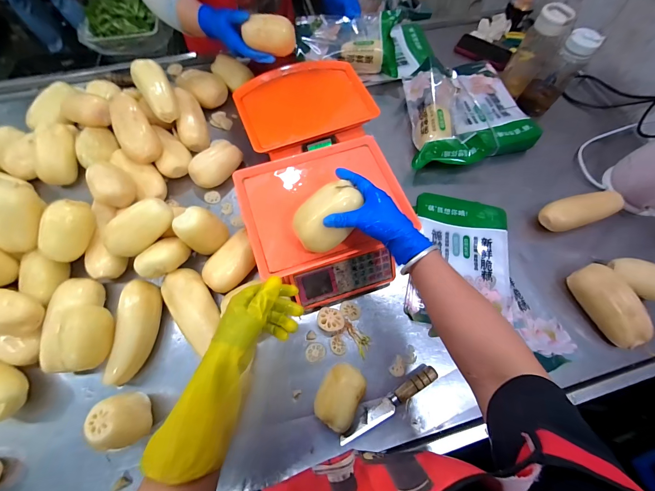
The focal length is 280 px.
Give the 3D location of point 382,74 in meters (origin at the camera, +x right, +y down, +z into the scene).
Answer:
(0.151, -0.473, 0.769)

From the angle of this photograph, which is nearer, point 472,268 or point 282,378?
point 282,378

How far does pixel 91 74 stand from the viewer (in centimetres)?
76.5

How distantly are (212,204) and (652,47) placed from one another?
3.525ft

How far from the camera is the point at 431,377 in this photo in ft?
1.61

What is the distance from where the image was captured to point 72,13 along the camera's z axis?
1537mm

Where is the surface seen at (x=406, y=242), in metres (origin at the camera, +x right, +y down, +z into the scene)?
(0.106, -0.004, 0.372)

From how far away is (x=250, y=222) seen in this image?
0.50 metres

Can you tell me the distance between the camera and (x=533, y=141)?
0.66 meters

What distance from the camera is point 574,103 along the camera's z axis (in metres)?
0.76

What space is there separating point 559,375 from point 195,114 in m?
0.93

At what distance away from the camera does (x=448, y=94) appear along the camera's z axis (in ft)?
2.24

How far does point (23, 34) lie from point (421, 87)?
8.462 ft

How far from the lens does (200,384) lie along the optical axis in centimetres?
31.3

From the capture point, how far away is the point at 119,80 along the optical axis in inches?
29.04

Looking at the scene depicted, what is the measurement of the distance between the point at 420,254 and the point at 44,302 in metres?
0.64

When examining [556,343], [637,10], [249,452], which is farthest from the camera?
[637,10]

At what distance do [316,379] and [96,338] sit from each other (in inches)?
14.68

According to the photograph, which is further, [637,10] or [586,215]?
[637,10]

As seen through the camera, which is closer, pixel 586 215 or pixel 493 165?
pixel 586 215

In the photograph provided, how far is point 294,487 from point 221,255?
1.258 ft

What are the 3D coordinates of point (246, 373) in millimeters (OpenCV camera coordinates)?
(-149, 235, 510)

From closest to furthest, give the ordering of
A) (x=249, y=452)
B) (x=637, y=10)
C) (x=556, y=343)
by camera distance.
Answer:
(x=249, y=452) → (x=556, y=343) → (x=637, y=10)
